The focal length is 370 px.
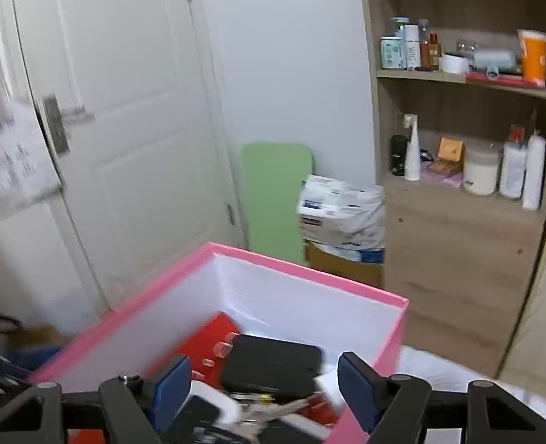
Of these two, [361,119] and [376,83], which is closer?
[376,83]

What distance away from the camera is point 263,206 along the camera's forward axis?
173.8 centimetres

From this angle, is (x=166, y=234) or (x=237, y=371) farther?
(x=166, y=234)

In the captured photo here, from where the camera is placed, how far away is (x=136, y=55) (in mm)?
1243

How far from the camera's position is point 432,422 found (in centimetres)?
7.9

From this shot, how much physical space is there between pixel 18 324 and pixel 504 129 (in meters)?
1.634

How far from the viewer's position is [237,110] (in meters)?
1.642

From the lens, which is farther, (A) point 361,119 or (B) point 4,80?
(A) point 361,119

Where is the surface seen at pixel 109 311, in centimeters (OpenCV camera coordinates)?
(-64.6, 33.7, 133.3)

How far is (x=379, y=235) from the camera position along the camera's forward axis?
125.6 cm

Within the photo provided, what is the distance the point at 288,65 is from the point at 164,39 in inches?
19.82

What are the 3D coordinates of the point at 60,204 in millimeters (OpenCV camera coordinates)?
(-718, -80, 1116)

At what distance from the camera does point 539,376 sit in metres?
0.843

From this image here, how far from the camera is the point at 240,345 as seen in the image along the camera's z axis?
34.0 centimetres

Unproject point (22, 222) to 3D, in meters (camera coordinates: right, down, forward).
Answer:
(-0.808, -0.028, 1.008)

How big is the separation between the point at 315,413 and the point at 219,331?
0.134 metres

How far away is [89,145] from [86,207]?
0.730 ft

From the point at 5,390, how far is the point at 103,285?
1231mm

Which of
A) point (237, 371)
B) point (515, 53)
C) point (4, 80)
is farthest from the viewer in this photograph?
point (4, 80)

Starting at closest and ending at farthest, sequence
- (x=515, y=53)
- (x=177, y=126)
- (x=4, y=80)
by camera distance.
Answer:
(x=515, y=53)
(x=4, y=80)
(x=177, y=126)

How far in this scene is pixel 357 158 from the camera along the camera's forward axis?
55.34 inches

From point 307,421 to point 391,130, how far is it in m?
0.926

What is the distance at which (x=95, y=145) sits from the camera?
3.893 ft
